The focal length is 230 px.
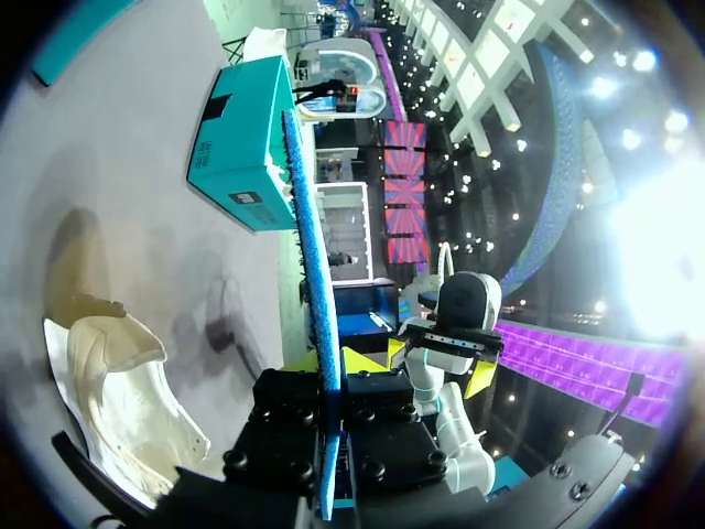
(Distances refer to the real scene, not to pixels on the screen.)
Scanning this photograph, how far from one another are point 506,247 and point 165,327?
19.526 feet

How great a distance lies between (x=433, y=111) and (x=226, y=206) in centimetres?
873.7

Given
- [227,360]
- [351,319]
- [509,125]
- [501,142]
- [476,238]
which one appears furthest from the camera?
[351,319]

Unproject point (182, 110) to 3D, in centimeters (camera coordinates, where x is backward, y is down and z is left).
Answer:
(-24.2, -24.3, 25.8)

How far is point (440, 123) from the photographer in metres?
6.535

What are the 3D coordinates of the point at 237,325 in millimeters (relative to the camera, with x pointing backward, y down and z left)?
(-488, 143, 248)

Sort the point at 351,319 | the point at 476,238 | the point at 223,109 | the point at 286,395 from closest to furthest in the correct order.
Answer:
the point at 286,395 → the point at 223,109 → the point at 476,238 → the point at 351,319

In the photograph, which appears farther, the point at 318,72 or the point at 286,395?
the point at 318,72

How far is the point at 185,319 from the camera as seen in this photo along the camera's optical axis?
29.2cm

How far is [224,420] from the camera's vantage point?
0.331 m

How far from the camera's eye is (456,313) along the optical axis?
0.268 metres

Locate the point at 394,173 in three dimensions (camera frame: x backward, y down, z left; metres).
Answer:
(-7.279, -3.014, -1.685)

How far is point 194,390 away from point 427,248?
7.759 m

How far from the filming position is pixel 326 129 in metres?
7.230

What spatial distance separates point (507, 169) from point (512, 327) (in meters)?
3.759

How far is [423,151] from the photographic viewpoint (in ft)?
23.433

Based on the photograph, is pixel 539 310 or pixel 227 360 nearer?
pixel 227 360

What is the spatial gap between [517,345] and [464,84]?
695.1 centimetres

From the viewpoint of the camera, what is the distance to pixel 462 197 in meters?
6.168

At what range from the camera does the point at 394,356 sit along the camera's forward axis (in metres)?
0.236

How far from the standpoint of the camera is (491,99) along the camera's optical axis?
3846mm

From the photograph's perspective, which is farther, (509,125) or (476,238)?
(476,238)

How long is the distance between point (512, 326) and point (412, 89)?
27.728 feet
